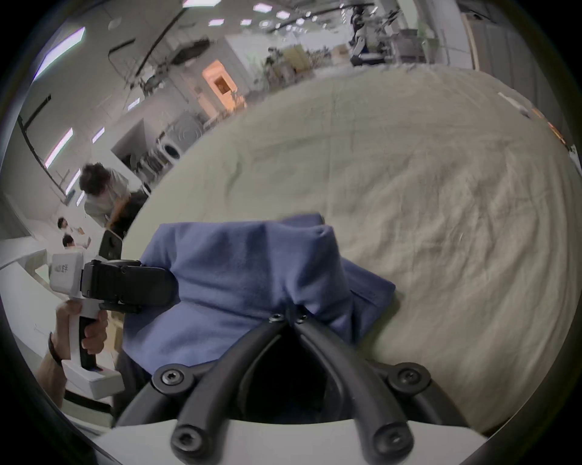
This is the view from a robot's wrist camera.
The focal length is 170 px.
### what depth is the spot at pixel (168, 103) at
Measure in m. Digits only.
4.518

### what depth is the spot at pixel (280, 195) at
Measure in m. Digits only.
0.216

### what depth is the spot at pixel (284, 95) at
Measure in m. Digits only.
0.608

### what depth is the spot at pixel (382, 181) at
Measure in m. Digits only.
0.159

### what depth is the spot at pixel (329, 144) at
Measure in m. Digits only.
0.233

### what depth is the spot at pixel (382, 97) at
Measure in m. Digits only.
0.263

